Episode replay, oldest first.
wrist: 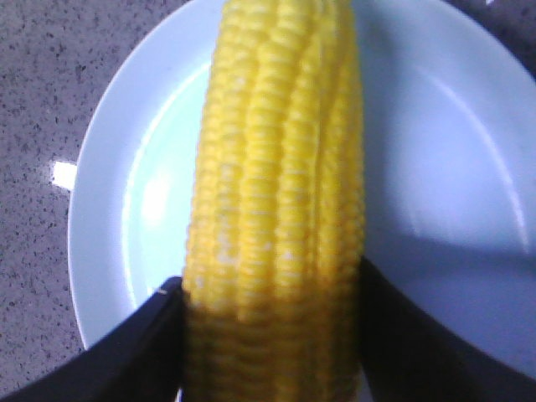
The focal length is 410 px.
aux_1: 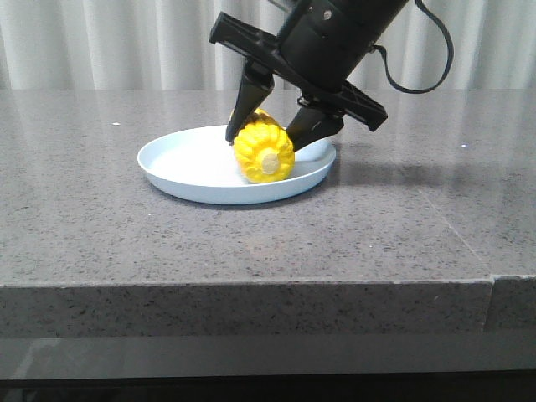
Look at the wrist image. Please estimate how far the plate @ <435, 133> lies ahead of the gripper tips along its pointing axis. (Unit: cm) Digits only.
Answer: 2.2
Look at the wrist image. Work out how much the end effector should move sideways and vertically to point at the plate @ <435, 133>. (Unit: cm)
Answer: 4.7 right; 4.4 up
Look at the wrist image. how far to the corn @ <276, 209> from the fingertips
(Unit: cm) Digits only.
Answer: 3.6
